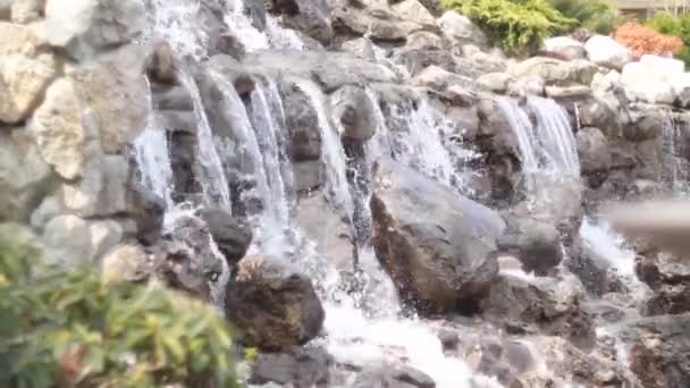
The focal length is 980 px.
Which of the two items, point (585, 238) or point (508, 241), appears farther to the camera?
point (585, 238)

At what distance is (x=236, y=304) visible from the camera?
6785mm

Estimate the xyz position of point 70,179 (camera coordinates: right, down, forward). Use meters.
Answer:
(-1.40, -0.07, 5.00)

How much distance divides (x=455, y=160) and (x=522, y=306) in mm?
4875

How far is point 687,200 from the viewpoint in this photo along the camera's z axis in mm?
17203

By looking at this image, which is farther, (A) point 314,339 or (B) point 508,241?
(B) point 508,241

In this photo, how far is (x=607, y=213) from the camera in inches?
597

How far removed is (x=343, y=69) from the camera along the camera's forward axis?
12.4m

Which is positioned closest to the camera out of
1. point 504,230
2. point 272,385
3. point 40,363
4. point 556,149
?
point 40,363

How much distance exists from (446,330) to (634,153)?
10345 millimetres

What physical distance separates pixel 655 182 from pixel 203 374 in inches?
643

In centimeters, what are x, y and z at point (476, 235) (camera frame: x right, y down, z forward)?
(115, 36, 859)

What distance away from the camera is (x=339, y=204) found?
33.9ft

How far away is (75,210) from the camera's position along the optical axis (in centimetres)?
501

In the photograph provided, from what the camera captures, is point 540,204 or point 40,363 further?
point 540,204

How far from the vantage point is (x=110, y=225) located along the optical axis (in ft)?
17.2

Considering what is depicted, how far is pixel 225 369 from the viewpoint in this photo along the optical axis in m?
2.02

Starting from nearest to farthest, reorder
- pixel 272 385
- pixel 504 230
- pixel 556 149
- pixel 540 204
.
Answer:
pixel 272 385 < pixel 504 230 < pixel 540 204 < pixel 556 149

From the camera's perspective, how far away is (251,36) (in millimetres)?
14664

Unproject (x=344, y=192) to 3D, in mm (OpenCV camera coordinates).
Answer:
(-6, -18, 10609)

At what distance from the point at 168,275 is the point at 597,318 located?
5.09 meters

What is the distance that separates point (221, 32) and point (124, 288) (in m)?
10.8

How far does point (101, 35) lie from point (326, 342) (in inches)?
126
